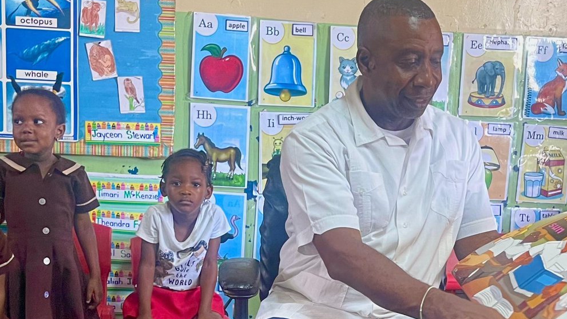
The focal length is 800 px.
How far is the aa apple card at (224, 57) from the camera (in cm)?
309.6
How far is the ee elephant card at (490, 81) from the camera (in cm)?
324.4
